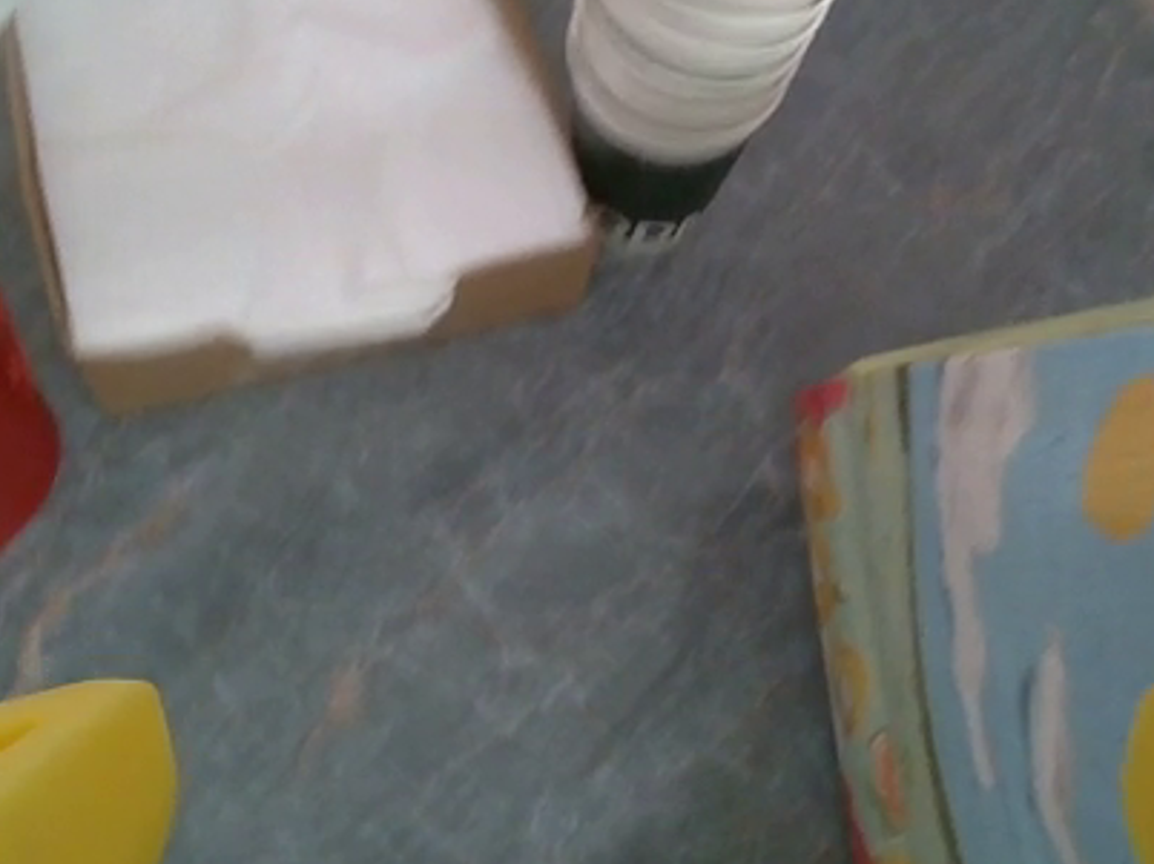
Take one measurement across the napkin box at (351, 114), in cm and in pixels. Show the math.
Real size ≈ 21.0 cm
Edges: (34, 191), (533, 71)
Size in pixels = √((533 − 34)² + (191 − 71)²) = 513 px
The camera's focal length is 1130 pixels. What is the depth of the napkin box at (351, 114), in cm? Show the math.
Distance = focal length × real size / size in pixels = 1130 × 21.0 / 513 = 46.3 cm
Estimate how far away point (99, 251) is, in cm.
43.3
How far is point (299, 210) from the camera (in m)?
0.46
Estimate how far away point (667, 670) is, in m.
0.45
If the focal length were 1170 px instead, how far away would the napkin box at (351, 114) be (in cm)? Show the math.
Distance = focal length × real size / size in pixels = 1170 × 21.0 / 513 = 47.9 cm
